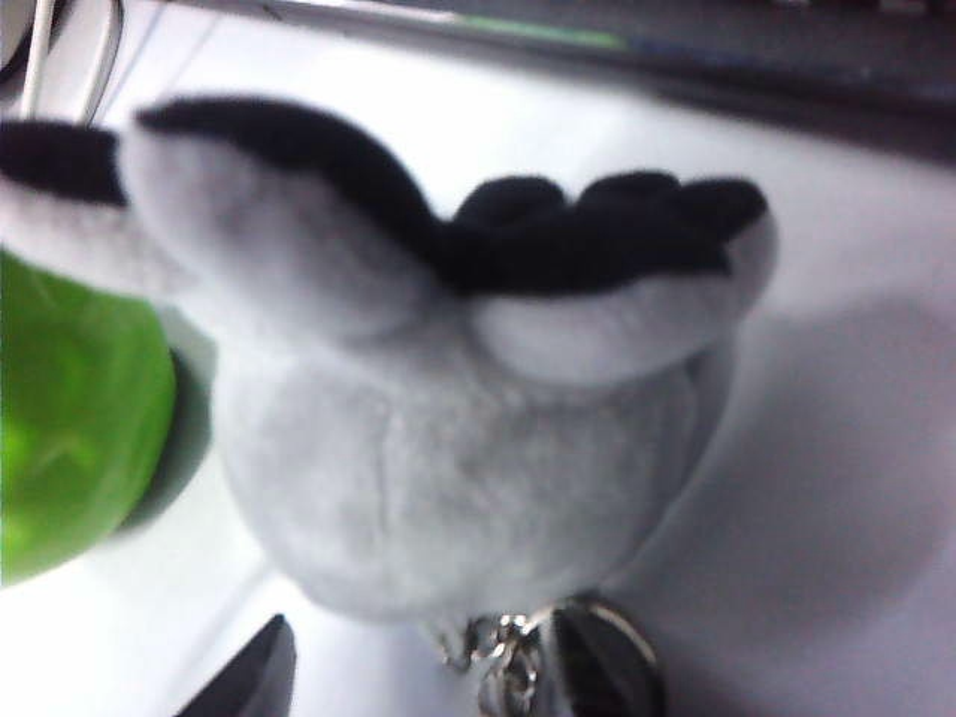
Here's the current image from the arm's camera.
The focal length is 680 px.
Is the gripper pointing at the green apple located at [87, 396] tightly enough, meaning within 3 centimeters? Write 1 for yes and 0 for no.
0
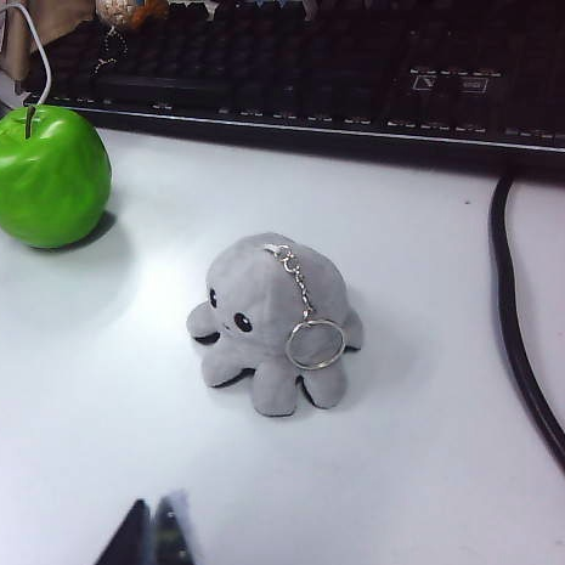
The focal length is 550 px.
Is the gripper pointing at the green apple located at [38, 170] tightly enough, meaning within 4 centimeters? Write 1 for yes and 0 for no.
0
